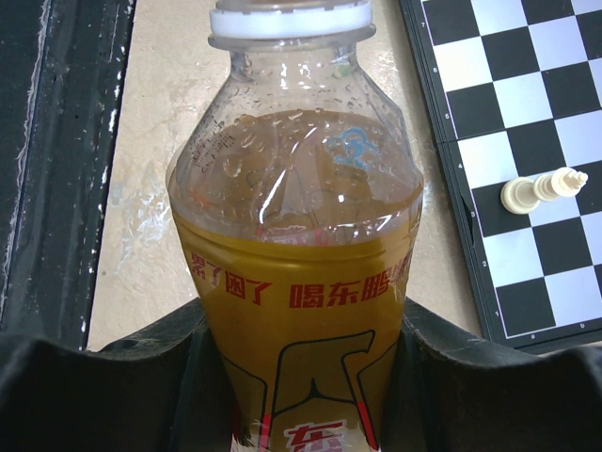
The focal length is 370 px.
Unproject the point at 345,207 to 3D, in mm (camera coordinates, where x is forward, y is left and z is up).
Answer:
(66, -7, 4)

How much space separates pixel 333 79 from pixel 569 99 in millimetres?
275

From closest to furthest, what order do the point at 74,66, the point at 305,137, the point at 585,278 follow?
1. the point at 305,137
2. the point at 585,278
3. the point at 74,66

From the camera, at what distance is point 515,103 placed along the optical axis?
26.3 centimetres

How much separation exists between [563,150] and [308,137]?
0.880 feet

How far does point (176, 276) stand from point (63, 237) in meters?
0.091

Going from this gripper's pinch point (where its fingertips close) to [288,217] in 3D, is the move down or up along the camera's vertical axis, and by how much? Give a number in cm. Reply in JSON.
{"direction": "up", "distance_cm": 2.0}

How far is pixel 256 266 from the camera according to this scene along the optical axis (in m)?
0.066

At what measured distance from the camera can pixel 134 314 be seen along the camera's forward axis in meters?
0.277

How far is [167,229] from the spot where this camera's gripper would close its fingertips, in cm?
17.0

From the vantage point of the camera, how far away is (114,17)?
11.38 inches

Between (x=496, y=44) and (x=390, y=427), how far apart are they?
27.8cm

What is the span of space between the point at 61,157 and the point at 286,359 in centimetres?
28.8

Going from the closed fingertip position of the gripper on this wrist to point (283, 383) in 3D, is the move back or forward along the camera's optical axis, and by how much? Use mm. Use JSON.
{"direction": "back", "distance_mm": 68}

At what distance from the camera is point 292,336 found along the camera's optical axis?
73 mm

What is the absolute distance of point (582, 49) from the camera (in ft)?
0.870

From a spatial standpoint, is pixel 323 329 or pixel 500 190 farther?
pixel 500 190

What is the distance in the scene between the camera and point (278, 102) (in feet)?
0.225

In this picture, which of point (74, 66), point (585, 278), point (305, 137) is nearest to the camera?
point (305, 137)

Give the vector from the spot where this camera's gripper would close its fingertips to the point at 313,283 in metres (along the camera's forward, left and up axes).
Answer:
(-0.083, -0.002, 0.009)

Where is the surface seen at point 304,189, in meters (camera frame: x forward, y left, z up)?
(0.066, 0.001, 0.007)

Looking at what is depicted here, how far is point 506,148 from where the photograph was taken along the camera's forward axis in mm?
261

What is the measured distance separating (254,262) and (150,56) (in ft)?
0.950

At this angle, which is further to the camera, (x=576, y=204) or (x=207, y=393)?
(x=576, y=204)

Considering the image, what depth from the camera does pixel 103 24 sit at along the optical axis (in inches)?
11.35

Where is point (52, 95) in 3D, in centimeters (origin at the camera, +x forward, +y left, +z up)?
(28.3, 19.9, 10.5)
